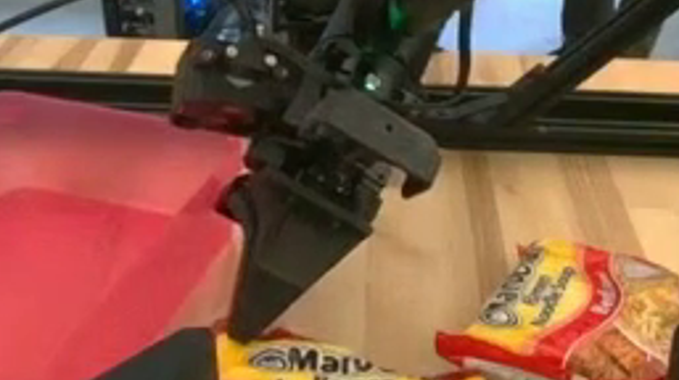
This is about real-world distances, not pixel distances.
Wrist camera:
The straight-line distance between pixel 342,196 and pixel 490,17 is 269 centimeters.
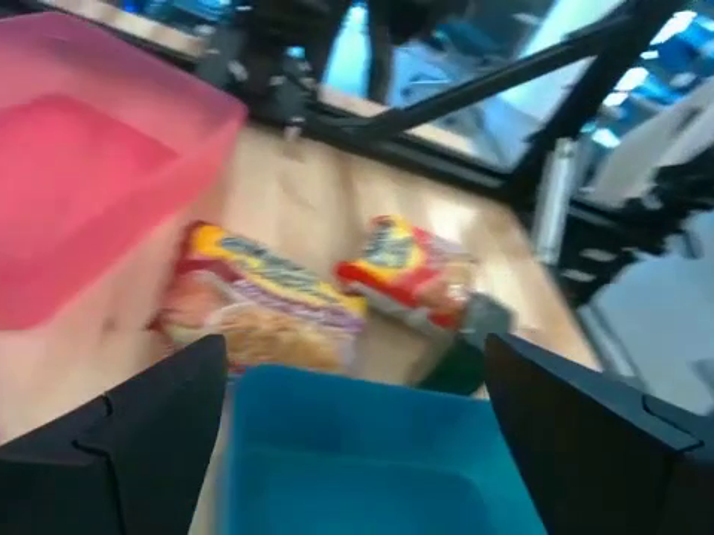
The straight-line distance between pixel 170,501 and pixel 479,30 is 397 centimeters.
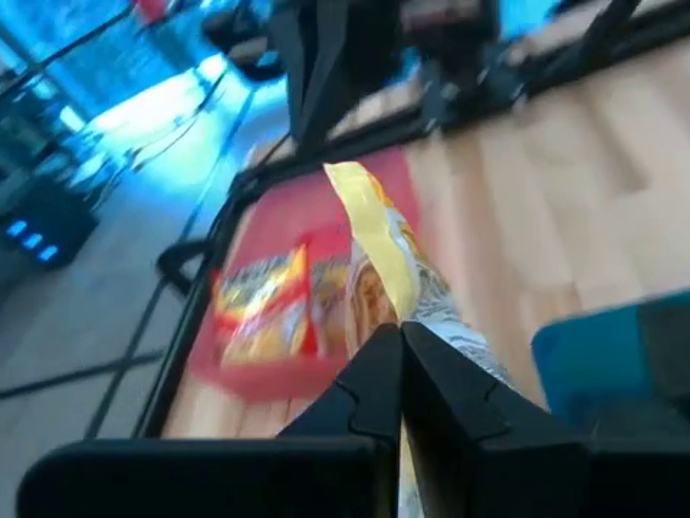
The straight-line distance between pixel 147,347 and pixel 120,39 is 320 centimeters.
